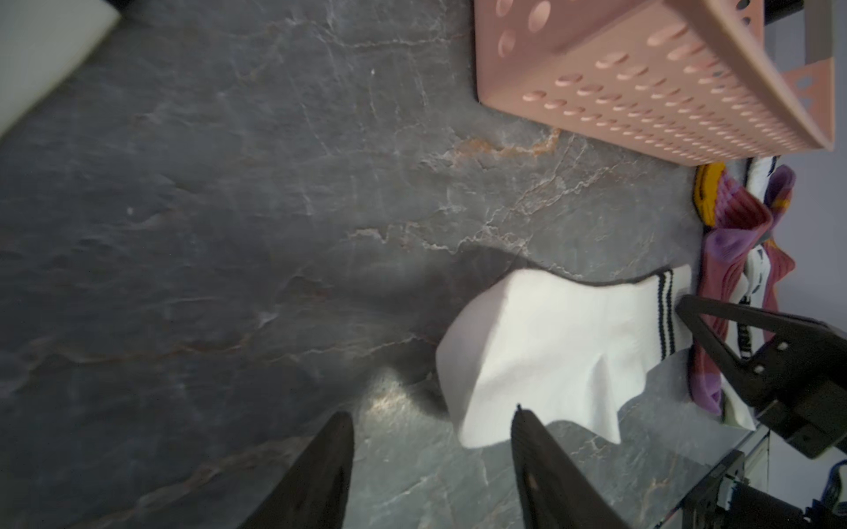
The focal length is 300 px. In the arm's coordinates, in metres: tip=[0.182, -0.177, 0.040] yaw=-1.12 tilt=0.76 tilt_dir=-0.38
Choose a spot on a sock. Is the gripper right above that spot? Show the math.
Sock: at (551, 344)
Spot straight below the gripper: (388, 398)
Gap right in the picture ≈ 0.095 m
Gap up in the picture ≈ 0.008 m
Picture right, in the arm's axes = (cos(yaw), sin(yaw)) = (cos(-1.12), sin(-1.12)) = (0.436, -0.900)
Picture up, in the arm's axes = (-sin(yaw), cos(yaw)) = (0.900, 0.436)
Move = gap right × picture right + gap up × picture up = 0.095 × (0.436, -0.900) + 0.008 × (0.900, 0.436) = (0.049, -0.082) m
New position = tip + move = (0.182, -0.177) + (0.049, -0.082) = (0.231, -0.259) m
Distance to move = √(0.049² + (-0.082)²) = 0.096 m
Lined up (within 0.02 m)? 0.096 ≥ 0.02, so no
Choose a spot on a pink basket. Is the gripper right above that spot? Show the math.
Pink basket: at (654, 76)
Spot straight below the gripper: (388, 398)
Gap right in the picture ≈ 0.080 m
Gap up in the picture ≈ 0.116 m
Picture right, in the arm's axes = (cos(yaw), sin(yaw)) = (cos(-1.12), sin(-1.12)) = (0.436, -0.900)
Picture up, in the arm's axes = (-sin(yaw), cos(yaw)) = (0.900, 0.436)
Move = gap right × picture right + gap up × picture up = 0.080 × (0.436, -0.900) + 0.116 × (0.900, 0.436) = (0.139, -0.021) m
New position = tip + move = (0.182, -0.177) + (0.139, -0.021) = (0.321, -0.198) m
Distance to move = √(0.139² + (-0.021)²) = 0.141 m
Lined up (within 0.02 m)? 0.141 ≥ 0.02, so no
